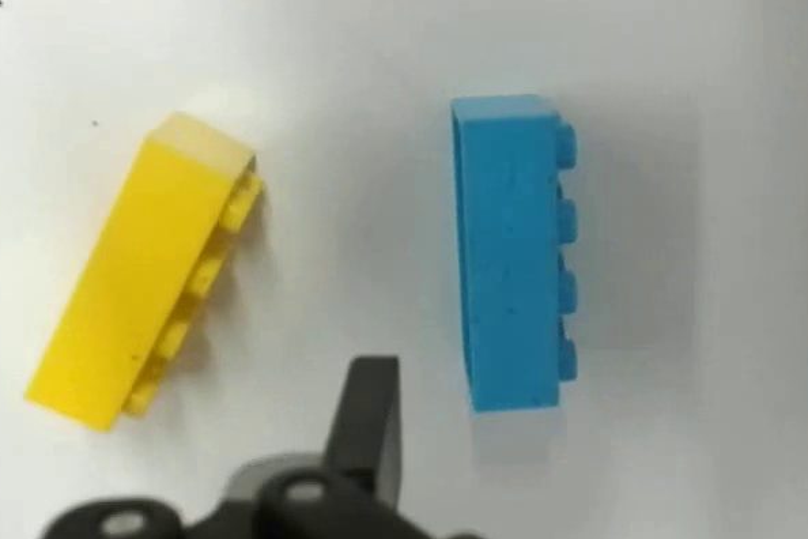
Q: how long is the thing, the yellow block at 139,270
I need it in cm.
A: 6.9
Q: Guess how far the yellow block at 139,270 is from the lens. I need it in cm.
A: 20.3
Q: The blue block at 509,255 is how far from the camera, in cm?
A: 20.7
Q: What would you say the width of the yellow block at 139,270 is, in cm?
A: 2.5
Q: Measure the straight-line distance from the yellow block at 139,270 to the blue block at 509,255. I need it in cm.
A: 7.5
